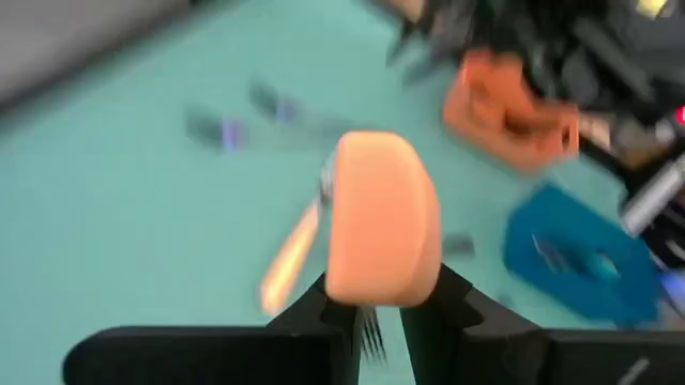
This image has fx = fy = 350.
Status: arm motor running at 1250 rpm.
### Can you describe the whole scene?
A black gripper is holding an orange-handled utensil over a pale green surface, where another orange-handled utensil lies. An orange container and a blue tray sit to the right, with a blurry pile of mostly dark clutter at the upper right.

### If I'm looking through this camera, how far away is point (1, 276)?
0.270 m

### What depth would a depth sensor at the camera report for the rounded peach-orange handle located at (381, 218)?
0.065 m

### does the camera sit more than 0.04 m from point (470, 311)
Yep

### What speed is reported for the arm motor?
The arm motor is running at 1250 rpm.

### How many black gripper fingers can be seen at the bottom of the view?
Two fingers

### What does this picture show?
A black gripper holds a utensil with a rounded peach-orange handle above a pale green surface with other items on it.

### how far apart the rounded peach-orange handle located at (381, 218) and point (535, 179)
0.586 m

